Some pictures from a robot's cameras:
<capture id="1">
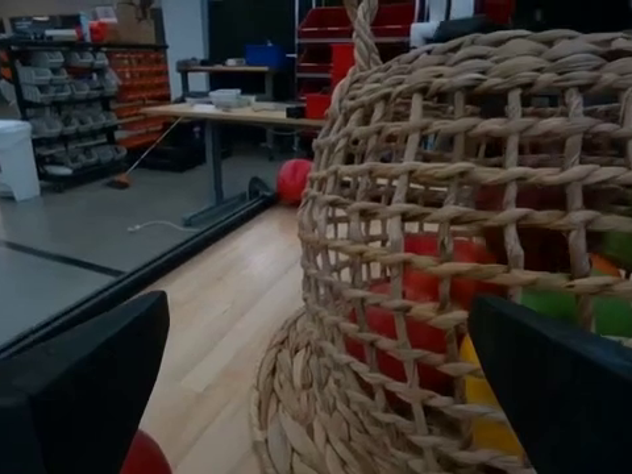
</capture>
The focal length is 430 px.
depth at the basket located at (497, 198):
19.4 cm
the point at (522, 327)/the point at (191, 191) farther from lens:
the point at (191, 191)
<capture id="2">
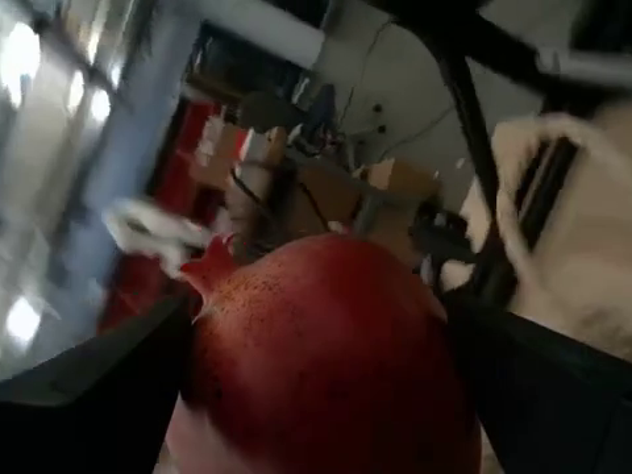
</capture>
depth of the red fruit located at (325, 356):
8.5 cm
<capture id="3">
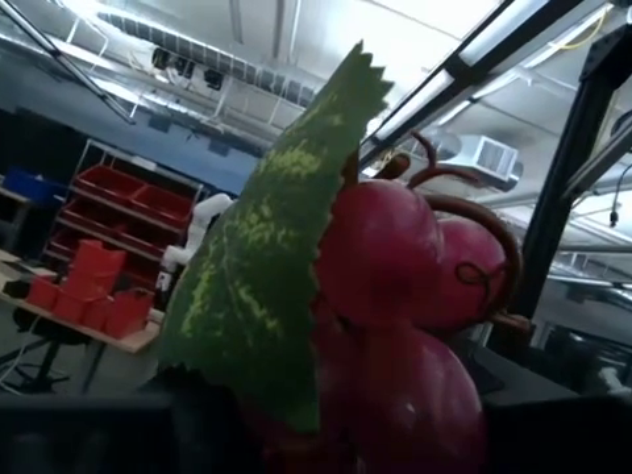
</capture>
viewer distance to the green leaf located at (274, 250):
6.8 cm
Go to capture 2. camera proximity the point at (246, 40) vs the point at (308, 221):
the point at (308, 221)
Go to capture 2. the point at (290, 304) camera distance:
9.0 cm
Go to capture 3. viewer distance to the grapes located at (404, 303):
7.9 cm
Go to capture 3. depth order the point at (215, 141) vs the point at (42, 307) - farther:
the point at (215, 141)
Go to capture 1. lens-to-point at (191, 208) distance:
333.2 cm
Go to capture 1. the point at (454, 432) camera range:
21.1 cm
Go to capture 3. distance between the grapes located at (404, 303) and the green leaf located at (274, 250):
2.7 cm
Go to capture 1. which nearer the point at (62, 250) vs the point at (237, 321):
the point at (237, 321)
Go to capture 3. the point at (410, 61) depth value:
307.7 cm
